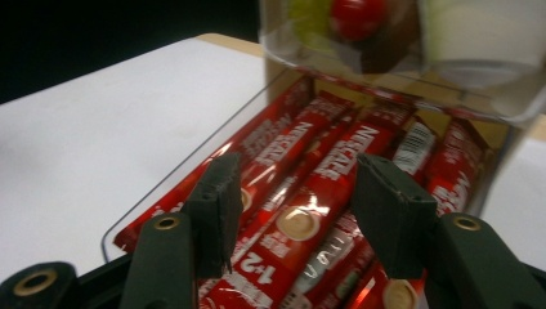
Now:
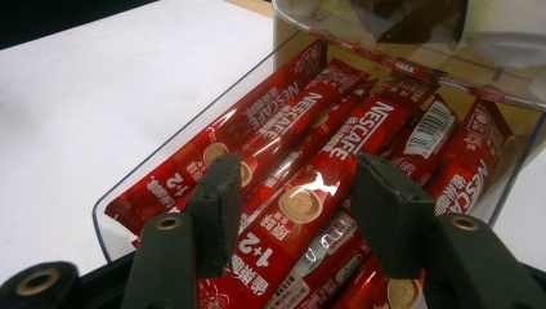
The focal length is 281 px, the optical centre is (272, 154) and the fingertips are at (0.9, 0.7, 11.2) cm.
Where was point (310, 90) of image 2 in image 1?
[301, 120]
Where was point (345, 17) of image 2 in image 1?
[327, 54]
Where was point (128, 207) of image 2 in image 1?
[134, 237]
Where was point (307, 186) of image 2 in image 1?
[303, 206]
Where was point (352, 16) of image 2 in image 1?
[332, 53]
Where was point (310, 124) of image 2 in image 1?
[303, 150]
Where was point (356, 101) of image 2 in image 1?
[344, 127]
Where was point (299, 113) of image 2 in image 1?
[292, 141]
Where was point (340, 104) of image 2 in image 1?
[330, 131]
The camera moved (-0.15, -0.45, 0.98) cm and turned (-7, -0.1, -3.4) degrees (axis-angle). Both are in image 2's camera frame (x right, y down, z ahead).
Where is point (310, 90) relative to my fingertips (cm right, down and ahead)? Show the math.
In image 1: (301, 120)
Lens distortion: small
With the camera's turn undone = (301, 120) rotated by (7, 0.1, 3.4) degrees = (305, 86)
Disparity in x = 305 − 310 = -5 px, too small to triangulate
Estimated depth ≈ 15.5 cm
Right of the camera = (x − centre x) × depth / focal length = (310 − 272) × 15.5 / 281 = 2.1 cm
Down from the camera = (y − centre y) × depth / focal length = (90 − 154) × 15.5 / 281 = -3.5 cm
From the fingertips = (right, down, depth) − fingertips = (2.1, -3.5, 15.5) − (0.9, 0.7, 11.2) = (1.2, -4.2, 4.3) cm
Between the fingers? no
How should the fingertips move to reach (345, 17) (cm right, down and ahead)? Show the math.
In image 1: (327, 54)
Lens distortion: small
With the camera's turn undone = (327, 54) rotated by (7, 0.1, 3.4) degrees = (338, 17)
Disparity in x = 338 − 345 = -7 px, too small to triangulate
Estimated depth ≈ 12.0 cm
Right of the camera = (x − centre x) × depth / focal length = (345 − 272) × 12.0 / 281 = 3.1 cm
Down from the camera = (y − centre y) × depth / focal length = (17 − 154) × 12.0 / 281 = -5.9 cm
From the fingertips = (right, down, depth) − fingertips = (3.1, -5.9, 12.0) − (0.9, 0.7, 11.2) = (2.2, -6.6, 0.8) cm
Between the fingers? no
